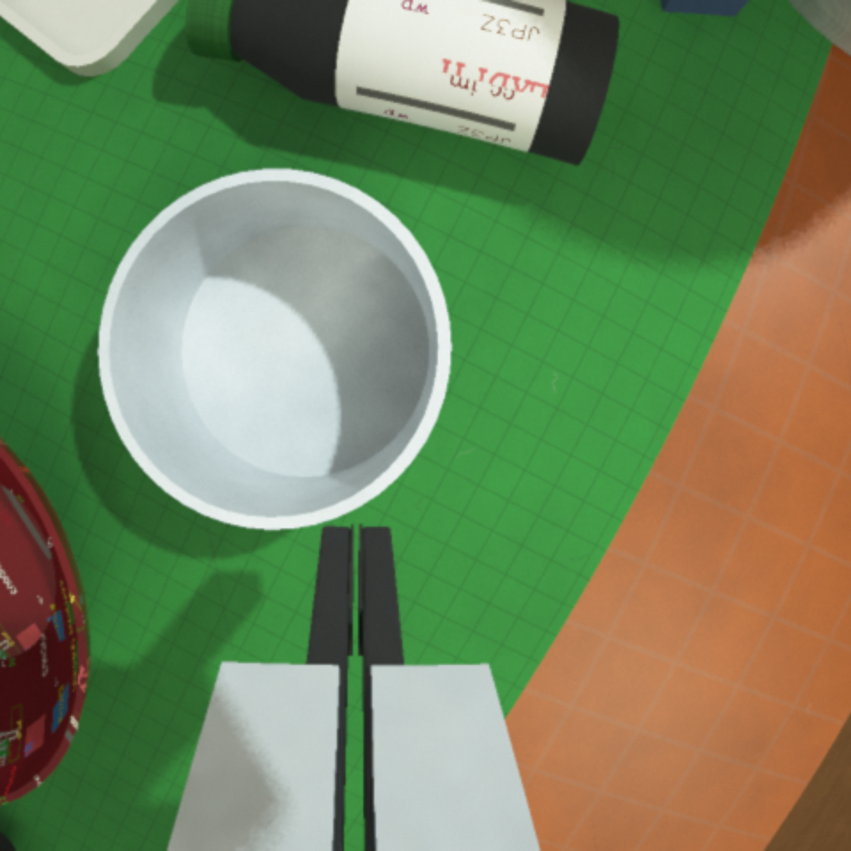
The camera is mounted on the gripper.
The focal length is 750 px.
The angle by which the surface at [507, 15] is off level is 12 degrees.
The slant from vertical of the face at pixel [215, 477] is 2 degrees.
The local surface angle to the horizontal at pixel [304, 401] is 0 degrees.
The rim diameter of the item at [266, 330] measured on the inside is 8.0 centimeters.
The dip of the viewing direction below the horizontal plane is 85 degrees.
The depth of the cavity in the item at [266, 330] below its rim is 5.1 centimeters.
